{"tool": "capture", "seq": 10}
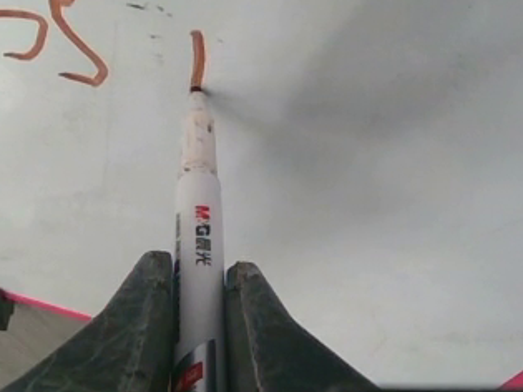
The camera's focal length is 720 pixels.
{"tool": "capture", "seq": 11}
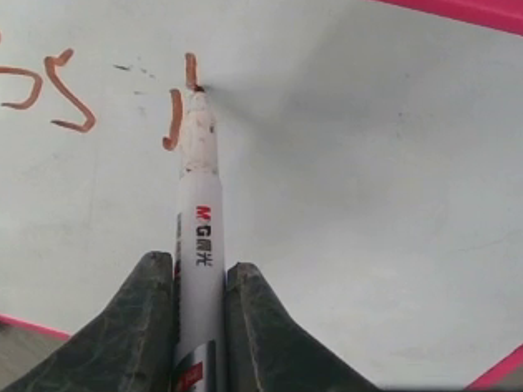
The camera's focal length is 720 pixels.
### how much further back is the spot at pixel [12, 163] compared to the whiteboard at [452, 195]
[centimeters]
3.6

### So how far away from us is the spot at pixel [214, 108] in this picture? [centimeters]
18.5

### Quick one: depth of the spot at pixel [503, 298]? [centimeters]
23.6

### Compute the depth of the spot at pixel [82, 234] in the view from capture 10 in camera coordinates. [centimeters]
26.7

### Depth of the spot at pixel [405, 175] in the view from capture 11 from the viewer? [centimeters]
19.3

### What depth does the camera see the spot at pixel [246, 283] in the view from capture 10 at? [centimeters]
12.4

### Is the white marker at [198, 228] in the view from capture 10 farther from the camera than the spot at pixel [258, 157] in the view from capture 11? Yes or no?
No.

